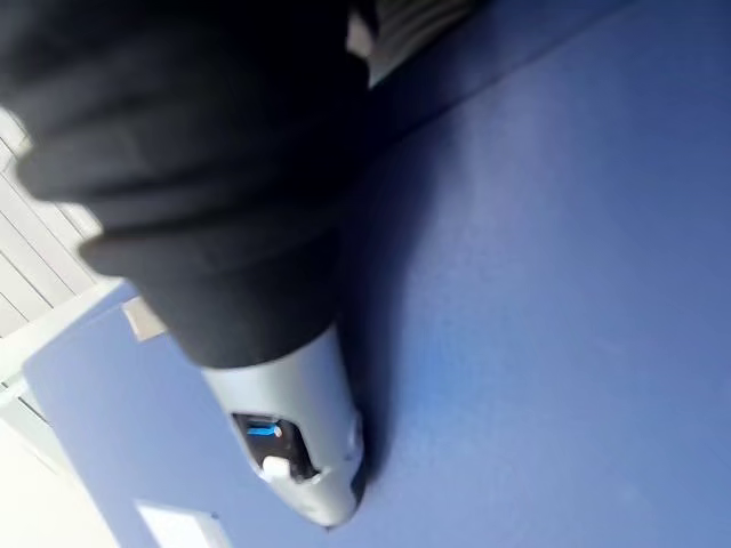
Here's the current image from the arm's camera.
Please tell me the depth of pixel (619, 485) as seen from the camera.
Around 15.8 cm.
